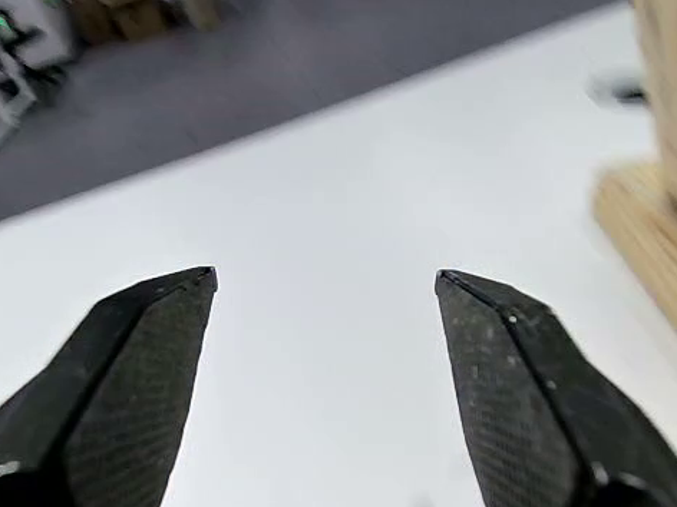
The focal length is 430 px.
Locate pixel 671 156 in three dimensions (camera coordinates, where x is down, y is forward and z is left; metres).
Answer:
(-0.039, 0.179, -0.136)

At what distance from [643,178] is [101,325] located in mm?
238

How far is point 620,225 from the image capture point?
0.208m

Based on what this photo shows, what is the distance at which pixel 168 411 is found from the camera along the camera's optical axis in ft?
0.250

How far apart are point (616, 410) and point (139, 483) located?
6.8cm

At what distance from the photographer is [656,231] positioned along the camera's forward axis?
0.605 ft

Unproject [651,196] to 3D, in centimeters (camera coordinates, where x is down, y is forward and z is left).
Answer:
(-2.6, 20.0, -14.3)

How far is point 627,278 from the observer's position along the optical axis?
7.92 inches

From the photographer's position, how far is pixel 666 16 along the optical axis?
0.147 meters

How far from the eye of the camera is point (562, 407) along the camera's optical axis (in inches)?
2.15

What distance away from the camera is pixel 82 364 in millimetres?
60

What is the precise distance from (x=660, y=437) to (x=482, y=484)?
3.1 centimetres

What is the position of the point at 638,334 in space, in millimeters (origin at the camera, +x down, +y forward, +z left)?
(33, 180, -124)

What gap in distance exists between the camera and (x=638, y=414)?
0.183 feet

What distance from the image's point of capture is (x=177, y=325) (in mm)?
82

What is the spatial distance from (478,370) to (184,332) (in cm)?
5.6

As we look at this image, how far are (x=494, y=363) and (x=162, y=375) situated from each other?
56 millimetres
